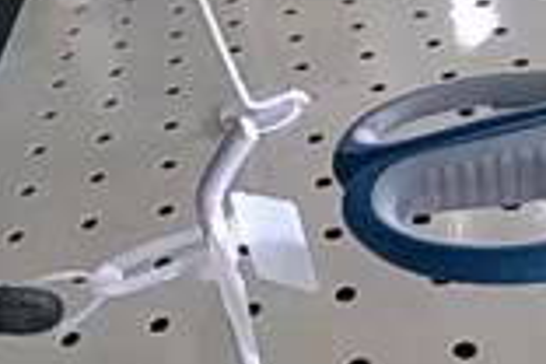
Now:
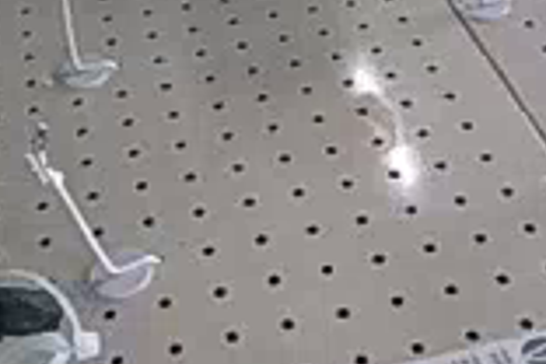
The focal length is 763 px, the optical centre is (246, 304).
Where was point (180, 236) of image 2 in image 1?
[341, 76]
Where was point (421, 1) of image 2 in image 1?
out of view
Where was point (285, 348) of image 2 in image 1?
hidden
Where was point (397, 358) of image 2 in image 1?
out of view
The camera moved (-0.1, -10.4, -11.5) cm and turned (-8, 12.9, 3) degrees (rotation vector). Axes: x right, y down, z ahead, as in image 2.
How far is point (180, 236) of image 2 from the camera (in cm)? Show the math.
Same point in image 1: (341, 76)
Lens distortion: small
With the camera's turn undone = (341, 76) rotated by (8, -12.9, -3) degrees = (153, -46)
Disparity in y = -46 - 236 = -282 px
Pixels from centre = -46 - 304 = -350 px
Depth = (focal length · move down - pixels from centre · move ahead) / disparity = (763 · (-10.4) - (-350) · (-11.5)) / (-282) = (-7935.2 - 4025) / (-282) = -11960.2 / (-282) = 42.4 cm
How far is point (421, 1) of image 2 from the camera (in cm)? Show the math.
Same point in image 1: out of view, so can't triangulate
Depth by eye ≈ 54.8 cm
